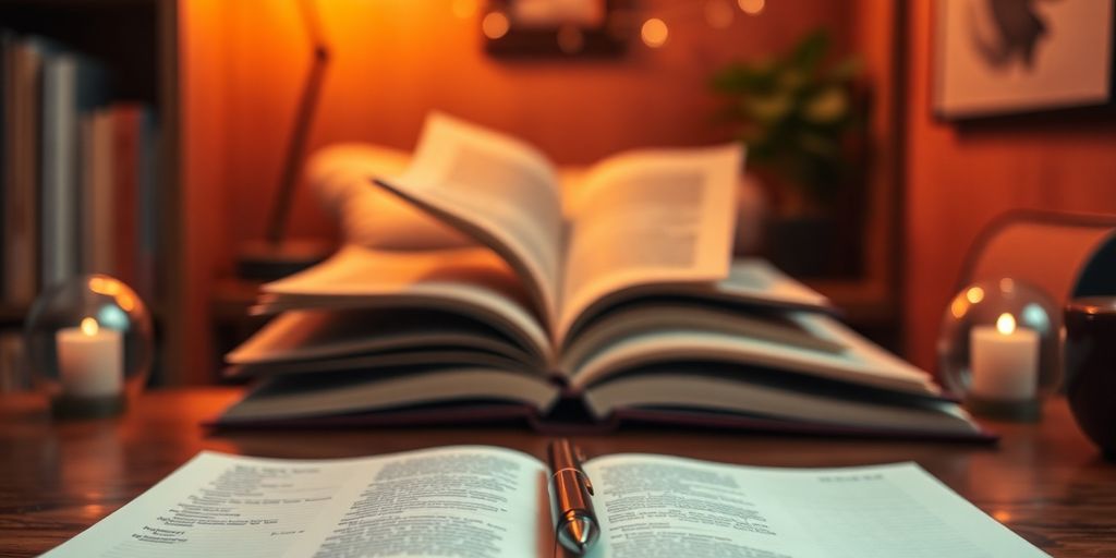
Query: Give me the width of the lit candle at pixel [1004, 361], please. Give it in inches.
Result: 1.6 inches.
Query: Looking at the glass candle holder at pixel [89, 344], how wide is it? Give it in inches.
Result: 3.0 inches.
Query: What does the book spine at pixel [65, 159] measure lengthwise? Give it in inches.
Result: 8.6 inches.
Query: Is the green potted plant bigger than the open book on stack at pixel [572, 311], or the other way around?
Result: The open book on stack.
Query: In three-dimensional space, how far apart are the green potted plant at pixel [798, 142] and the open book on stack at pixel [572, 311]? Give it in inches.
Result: 31.8 inches.
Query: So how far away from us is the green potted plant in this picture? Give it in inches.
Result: 67.4 inches.
